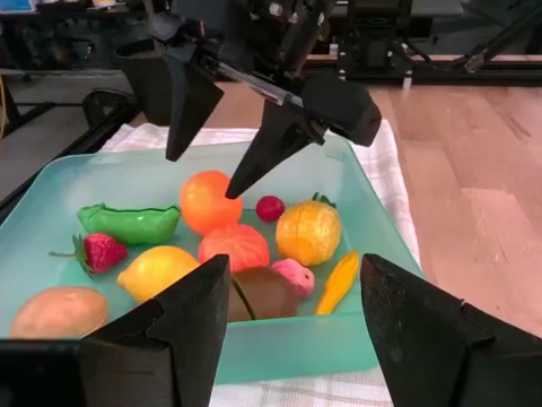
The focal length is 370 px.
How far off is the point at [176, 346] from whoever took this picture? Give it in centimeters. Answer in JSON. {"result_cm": 6.0}
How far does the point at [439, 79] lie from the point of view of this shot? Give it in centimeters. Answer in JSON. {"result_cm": 60.7}
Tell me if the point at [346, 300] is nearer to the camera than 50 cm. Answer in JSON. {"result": true}
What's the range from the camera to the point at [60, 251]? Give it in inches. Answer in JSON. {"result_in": 11.8}
